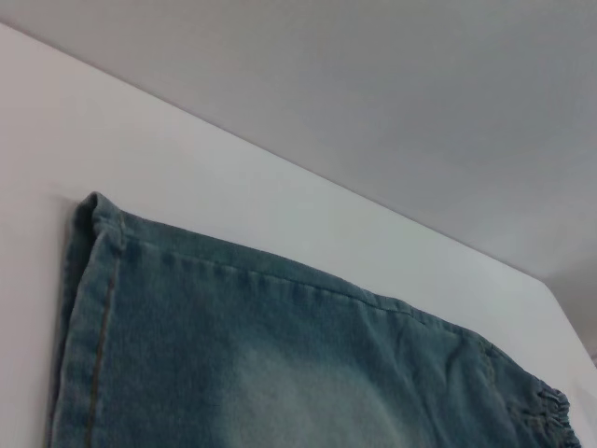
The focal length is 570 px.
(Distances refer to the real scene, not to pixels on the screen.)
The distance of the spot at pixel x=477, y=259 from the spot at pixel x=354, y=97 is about three hundred forty-one millimetres.
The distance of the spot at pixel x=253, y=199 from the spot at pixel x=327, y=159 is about one hundred six millimetres.
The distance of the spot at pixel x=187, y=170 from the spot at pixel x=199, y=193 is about eighteen millimetres.
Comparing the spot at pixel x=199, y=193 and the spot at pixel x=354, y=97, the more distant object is the spot at pixel x=354, y=97.
